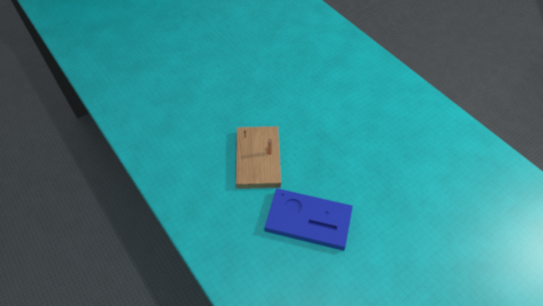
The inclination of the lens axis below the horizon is 55 degrees.
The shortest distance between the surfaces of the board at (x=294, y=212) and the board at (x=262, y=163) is 0.012 m.
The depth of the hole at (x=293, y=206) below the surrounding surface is 0.005 m.
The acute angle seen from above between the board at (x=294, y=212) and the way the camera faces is 75 degrees.
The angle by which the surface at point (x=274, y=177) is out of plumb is 90 degrees.
